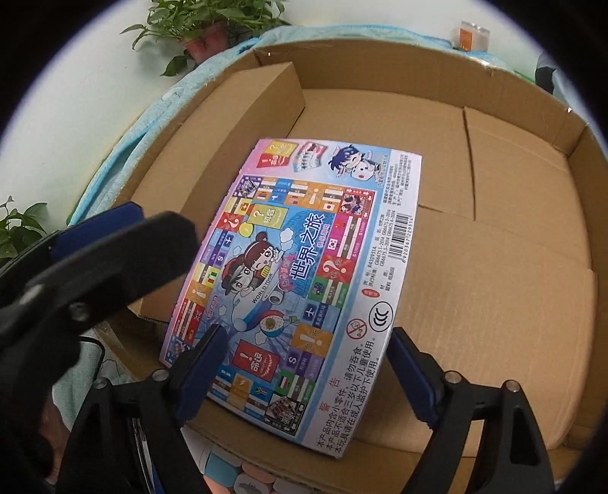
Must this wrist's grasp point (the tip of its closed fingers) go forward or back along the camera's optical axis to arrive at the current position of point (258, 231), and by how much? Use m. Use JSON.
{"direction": "forward", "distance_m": 0.024}

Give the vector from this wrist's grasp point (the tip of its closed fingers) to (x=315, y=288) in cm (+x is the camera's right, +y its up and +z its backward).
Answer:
(0.5, 2.1, -0.1)

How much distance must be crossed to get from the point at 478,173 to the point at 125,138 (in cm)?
56.3

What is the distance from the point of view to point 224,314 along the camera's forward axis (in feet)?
0.456

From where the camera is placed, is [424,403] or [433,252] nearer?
[424,403]

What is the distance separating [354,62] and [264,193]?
249mm

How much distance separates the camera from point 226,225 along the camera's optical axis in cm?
16.2

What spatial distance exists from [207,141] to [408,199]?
0.518 ft

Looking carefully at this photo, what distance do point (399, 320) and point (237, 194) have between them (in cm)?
15.0

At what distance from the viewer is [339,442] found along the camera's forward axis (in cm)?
9.7

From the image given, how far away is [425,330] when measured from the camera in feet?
0.462

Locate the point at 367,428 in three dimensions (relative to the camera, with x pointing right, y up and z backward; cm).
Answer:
(4.2, -11.2, -12.4)

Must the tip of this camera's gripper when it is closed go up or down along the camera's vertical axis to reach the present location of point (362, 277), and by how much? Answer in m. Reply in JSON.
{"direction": "up", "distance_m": 0.028}

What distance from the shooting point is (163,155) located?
6.89 inches

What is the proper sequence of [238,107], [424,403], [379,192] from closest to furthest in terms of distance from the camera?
[424,403] < [379,192] < [238,107]

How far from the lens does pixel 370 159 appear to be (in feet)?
0.495

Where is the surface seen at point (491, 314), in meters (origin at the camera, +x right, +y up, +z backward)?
(0.136, -0.039, -0.129)

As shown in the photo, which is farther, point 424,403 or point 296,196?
point 296,196

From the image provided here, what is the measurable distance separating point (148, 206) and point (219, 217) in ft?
0.205

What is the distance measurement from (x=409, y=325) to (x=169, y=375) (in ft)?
0.470

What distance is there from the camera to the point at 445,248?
0.513 ft

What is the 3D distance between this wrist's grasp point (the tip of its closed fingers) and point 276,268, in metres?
0.039

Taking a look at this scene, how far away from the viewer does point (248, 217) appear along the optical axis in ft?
0.523

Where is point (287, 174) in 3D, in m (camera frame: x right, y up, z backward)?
(-0.014, 0.064, -0.164)

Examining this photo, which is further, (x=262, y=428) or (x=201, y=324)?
(x=201, y=324)

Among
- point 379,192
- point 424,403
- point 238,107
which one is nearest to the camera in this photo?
point 424,403

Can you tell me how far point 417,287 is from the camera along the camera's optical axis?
15.2cm
